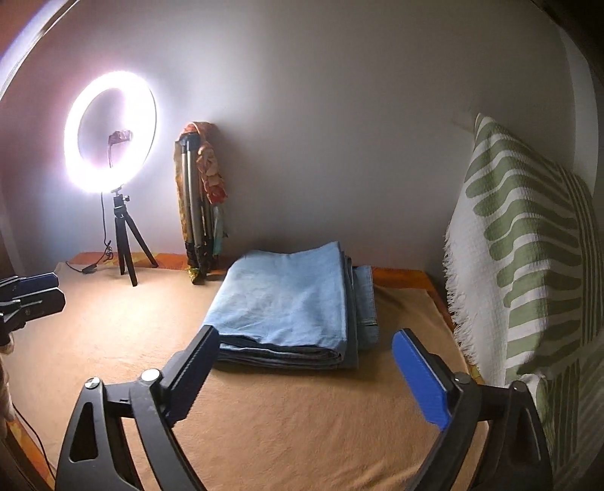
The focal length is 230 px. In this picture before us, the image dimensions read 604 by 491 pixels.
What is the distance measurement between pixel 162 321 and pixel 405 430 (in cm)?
42.3

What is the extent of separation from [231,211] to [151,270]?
245 millimetres

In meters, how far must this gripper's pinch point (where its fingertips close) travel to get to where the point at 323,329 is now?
0.197

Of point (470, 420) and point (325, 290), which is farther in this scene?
point (325, 290)

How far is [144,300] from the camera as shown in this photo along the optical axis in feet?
1.293

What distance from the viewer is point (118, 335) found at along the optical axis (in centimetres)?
30.6

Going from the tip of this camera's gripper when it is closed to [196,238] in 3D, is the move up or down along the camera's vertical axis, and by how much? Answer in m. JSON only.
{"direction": "up", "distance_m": 0.073}

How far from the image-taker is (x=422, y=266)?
1.839ft

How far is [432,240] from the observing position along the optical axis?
1.713 feet

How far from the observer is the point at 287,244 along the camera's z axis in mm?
545

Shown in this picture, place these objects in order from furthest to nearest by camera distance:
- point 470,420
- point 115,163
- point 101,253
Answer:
1. point 101,253
2. point 115,163
3. point 470,420

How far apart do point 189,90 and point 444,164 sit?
58.3 centimetres

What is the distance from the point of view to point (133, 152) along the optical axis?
0.360 metres

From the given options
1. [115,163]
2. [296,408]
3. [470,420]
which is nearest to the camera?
[470,420]

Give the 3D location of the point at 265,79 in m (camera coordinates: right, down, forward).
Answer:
(-0.076, -0.366, 0.374)

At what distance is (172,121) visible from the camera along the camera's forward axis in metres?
0.386

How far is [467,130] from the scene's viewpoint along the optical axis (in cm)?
38.9

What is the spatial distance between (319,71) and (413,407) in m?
0.620

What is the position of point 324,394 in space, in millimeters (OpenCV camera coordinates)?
(30, 184, 275)

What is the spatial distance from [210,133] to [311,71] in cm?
25.0

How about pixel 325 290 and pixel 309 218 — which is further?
pixel 309 218

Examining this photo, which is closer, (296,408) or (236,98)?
(296,408)

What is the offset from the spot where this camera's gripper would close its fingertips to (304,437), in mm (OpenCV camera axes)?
(2, 180, 90)

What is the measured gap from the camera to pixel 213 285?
1.500 ft

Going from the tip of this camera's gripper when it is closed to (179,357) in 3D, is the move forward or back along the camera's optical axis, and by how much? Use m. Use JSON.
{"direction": "back", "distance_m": 0.047}

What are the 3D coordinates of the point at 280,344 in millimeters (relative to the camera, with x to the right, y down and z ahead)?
(-29, 115, 293)

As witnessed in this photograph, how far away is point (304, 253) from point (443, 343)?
0.316 meters
